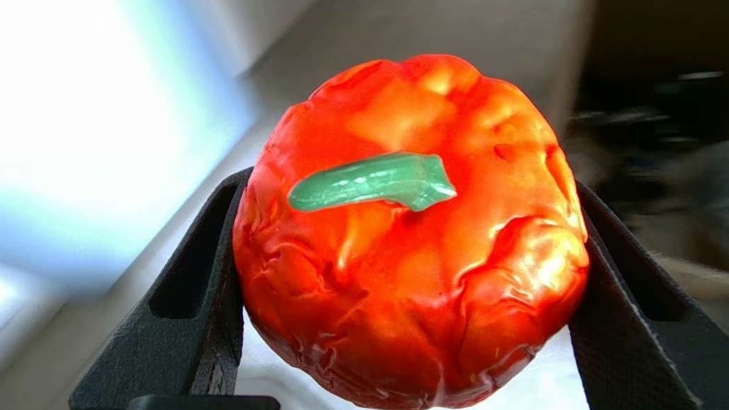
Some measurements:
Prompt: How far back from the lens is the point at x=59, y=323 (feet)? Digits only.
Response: 3.5

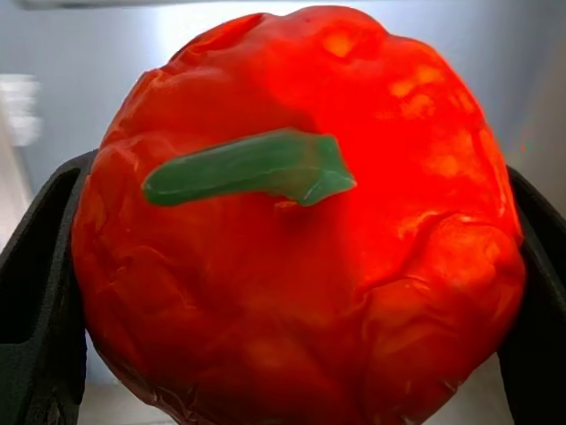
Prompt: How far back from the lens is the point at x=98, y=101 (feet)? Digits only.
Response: 2.0

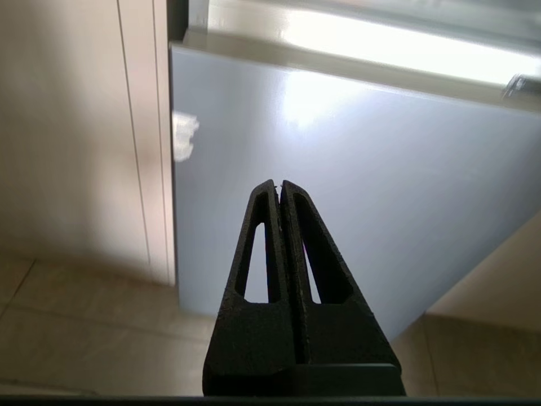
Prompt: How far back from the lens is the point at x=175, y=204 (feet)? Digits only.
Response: 2.3

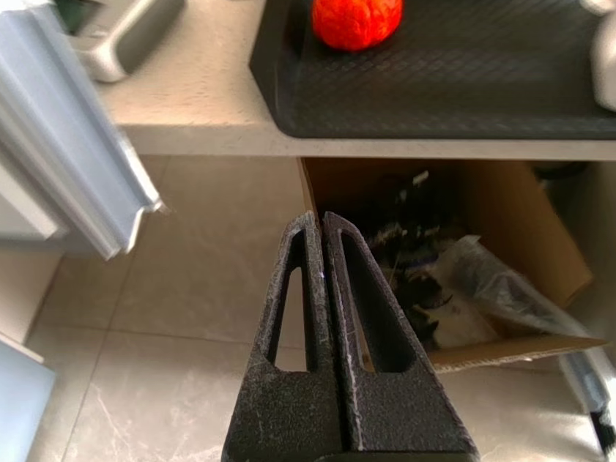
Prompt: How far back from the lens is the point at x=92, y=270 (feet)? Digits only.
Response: 4.4

